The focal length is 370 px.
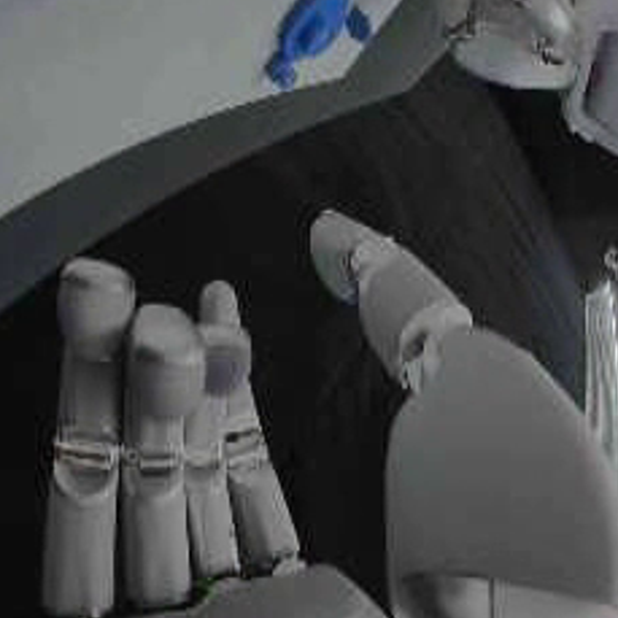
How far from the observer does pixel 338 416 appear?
0.722 m

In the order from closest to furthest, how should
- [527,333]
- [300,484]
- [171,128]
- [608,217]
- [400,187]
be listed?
[171,128]
[300,484]
[400,187]
[527,333]
[608,217]

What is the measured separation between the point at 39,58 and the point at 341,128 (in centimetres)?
100.8

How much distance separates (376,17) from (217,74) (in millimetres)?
195

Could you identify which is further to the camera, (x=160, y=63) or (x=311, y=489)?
(x=311, y=489)

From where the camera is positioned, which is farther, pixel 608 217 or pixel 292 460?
pixel 608 217

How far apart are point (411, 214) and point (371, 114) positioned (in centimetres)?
30.3

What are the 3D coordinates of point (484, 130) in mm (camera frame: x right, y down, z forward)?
(1016, -854, 1912)

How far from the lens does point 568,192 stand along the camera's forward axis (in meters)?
2.388

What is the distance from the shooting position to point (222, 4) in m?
0.173

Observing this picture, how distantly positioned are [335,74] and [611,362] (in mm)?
2549

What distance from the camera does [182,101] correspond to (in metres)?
0.220

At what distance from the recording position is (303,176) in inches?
34.75

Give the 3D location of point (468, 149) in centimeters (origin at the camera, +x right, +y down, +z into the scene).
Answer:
(76.8, -63.4, 162.6)

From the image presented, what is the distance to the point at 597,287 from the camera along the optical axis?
2.439m

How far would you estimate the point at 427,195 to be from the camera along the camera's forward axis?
1.237 meters

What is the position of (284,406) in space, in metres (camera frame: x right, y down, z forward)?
(-0.044, 0.142, 0.656)

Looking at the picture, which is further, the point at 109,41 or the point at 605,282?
the point at 605,282

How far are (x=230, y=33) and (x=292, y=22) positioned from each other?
0.048 meters

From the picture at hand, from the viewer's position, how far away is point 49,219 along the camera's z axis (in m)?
0.205

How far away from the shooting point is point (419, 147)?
51.61 inches

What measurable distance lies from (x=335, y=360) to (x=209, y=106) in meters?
0.572

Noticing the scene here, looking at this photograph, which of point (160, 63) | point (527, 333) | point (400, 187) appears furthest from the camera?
point (527, 333)
